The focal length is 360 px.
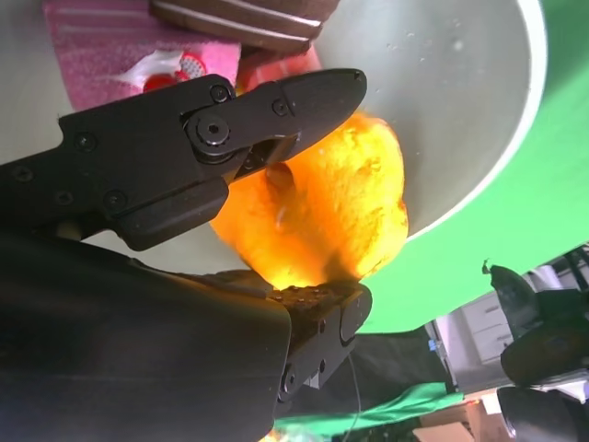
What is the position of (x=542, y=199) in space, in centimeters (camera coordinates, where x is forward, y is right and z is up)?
(34.8, 23.9, 2.0)

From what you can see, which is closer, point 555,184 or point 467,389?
point 555,184

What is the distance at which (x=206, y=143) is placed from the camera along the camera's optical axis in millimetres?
77

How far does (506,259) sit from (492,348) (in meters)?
1.93

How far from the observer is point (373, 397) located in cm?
101.4

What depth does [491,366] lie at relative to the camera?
2.03 m

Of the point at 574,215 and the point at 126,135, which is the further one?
the point at 574,215

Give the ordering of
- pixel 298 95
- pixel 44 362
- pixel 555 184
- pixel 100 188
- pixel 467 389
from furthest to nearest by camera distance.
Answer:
pixel 467 389
pixel 555 184
pixel 298 95
pixel 100 188
pixel 44 362

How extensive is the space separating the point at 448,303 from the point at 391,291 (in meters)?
0.15

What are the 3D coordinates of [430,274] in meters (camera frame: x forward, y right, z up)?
(0.469, 0.172, -0.072)

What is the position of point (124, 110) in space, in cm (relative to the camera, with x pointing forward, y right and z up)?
(7.0, -3.4, 2.2)

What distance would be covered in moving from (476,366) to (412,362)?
1265mm

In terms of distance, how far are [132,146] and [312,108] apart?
46mm

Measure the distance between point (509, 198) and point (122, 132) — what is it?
0.36m

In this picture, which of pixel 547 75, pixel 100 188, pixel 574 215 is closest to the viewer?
pixel 100 188

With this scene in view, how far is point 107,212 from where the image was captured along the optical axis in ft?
0.22

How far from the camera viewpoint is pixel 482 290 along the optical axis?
55.6 centimetres

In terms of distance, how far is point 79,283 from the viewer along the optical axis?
51 millimetres

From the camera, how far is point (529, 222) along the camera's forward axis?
15.22 inches

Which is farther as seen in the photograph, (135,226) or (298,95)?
(298,95)

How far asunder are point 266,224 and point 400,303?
45.6 centimetres

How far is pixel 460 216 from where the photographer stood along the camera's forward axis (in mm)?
355

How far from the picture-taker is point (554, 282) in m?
1.97
